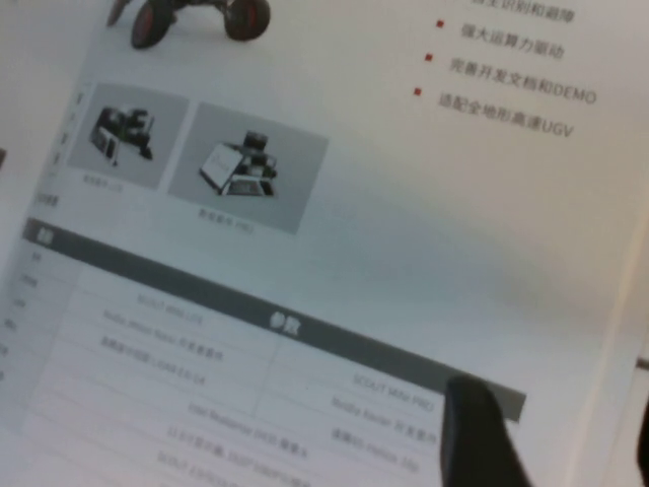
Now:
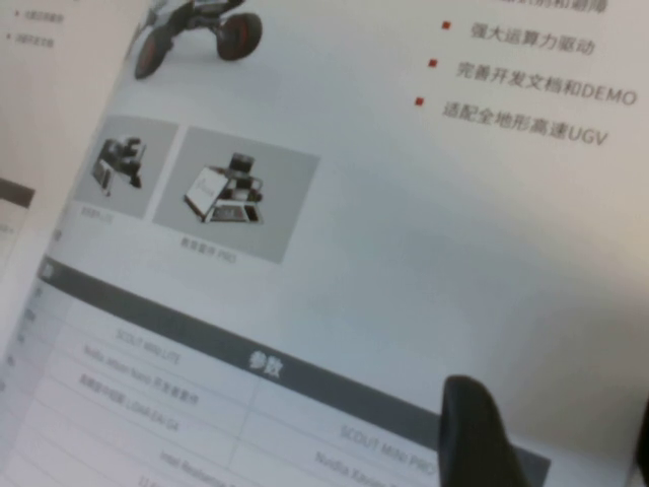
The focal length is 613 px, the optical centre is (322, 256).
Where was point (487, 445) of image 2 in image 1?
on the gripper
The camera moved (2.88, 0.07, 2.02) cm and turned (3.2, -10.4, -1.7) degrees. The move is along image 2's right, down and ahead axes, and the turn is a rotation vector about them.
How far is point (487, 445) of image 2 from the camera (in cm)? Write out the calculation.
Match in image 1: it moves with the camera, so can't triangulate
Depth by eye ≈ 8.7 cm
